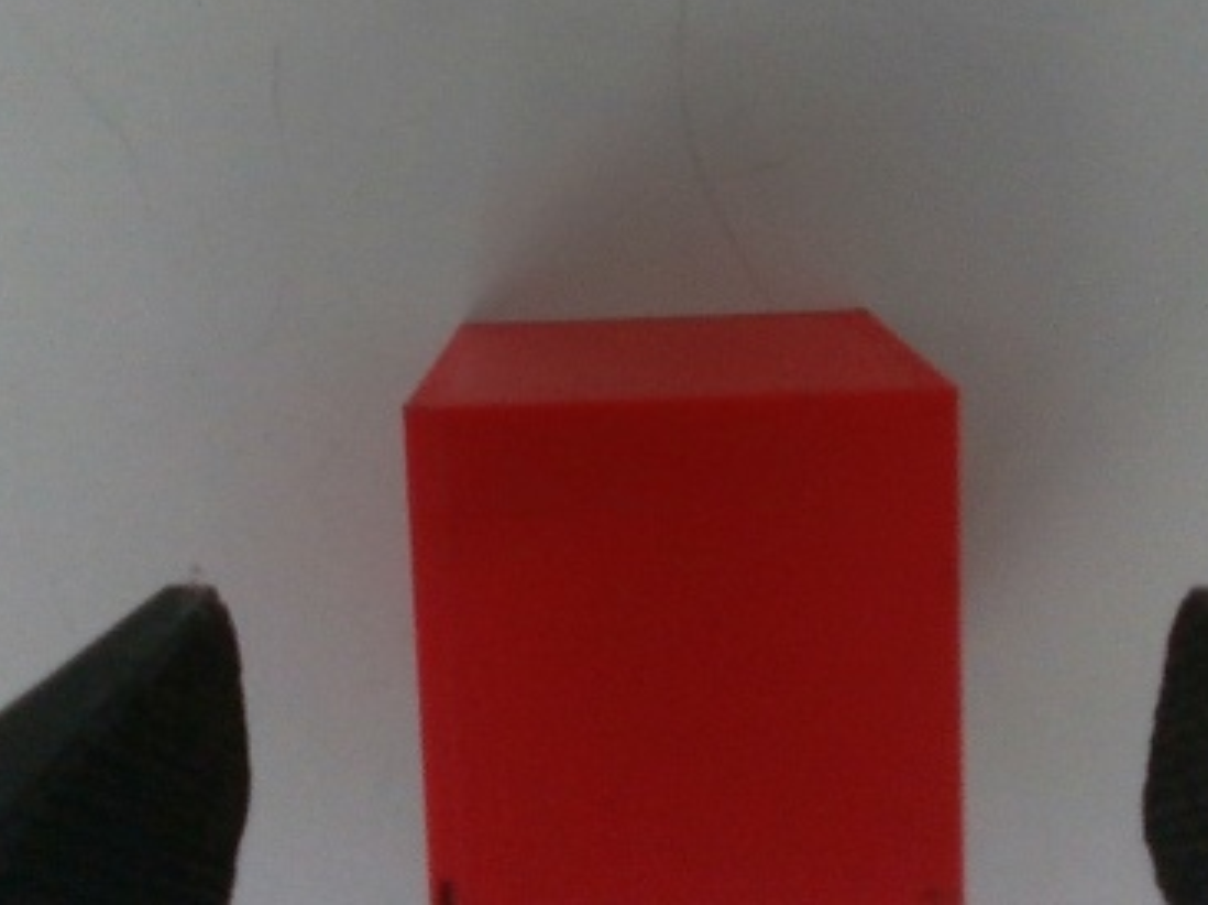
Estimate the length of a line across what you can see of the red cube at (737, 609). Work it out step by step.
Real span ≈ 4.9 cm
Opposite edges: (417, 615), (958, 606)
Span in the image = √((958 - 417)² + (615 - 606)²) = 541 px
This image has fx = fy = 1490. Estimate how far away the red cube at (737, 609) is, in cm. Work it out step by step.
Distance from the camera = focal length · real span / span in the image = 1490 · 4.9 / 541 = 13.5 cm
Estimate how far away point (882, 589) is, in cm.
13.5
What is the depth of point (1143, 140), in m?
0.17
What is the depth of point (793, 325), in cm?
16.8
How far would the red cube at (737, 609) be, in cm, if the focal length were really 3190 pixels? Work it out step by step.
Distance from the camera = focal length · real span / span in the image = 3190 · 4.9 / 541 = 28.9 cm
